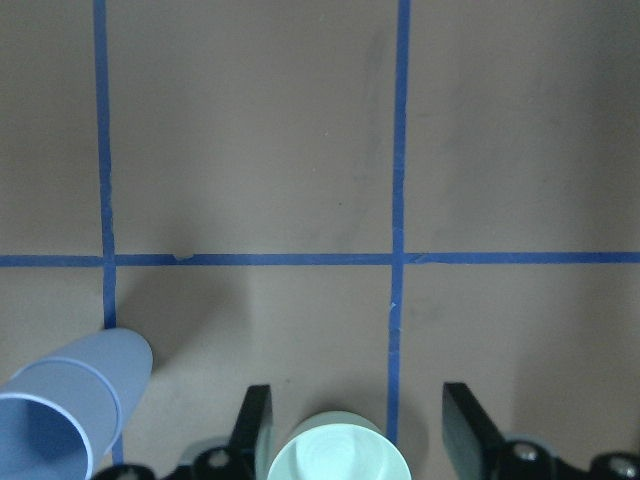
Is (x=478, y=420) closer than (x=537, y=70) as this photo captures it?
Yes

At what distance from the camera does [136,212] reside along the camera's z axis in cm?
38.8

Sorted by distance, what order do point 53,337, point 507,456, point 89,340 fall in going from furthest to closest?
point 53,337 → point 89,340 → point 507,456

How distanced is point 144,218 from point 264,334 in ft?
0.463

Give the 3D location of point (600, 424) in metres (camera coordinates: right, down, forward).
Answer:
(0.254, 0.168, 0.421)

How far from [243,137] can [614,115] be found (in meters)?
0.308

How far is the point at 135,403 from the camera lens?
0.338 m

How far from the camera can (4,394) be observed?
0.256m

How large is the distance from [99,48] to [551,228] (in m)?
0.400

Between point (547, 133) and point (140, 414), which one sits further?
point (140, 414)

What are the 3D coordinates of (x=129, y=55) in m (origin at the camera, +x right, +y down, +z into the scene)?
(-0.154, -0.148, 0.371)

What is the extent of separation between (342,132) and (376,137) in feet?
0.093

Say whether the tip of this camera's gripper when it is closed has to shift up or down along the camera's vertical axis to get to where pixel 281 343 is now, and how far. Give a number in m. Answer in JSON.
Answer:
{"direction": "down", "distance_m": 0.032}

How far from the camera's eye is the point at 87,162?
0.381m

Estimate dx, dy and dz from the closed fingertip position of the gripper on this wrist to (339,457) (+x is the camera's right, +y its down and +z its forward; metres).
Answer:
(0.004, 0.138, 0.257)

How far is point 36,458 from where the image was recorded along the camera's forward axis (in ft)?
0.988

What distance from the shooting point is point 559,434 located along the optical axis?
422mm

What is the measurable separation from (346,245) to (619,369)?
271 mm

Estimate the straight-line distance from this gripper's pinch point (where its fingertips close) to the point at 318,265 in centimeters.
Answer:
24.0

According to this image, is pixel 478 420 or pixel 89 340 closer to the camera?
pixel 478 420

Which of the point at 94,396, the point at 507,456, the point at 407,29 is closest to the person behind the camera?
the point at 507,456

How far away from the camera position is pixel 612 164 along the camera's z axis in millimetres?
390

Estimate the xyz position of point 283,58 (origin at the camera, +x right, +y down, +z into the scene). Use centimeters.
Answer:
(-3.1, -14.6, 37.4)

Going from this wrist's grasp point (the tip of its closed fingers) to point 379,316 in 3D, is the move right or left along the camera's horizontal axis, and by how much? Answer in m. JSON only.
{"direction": "right", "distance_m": 0.038}

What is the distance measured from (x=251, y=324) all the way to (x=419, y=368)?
15.3 centimetres

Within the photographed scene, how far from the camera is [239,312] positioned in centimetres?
40.0

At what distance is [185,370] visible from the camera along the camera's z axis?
0.407m
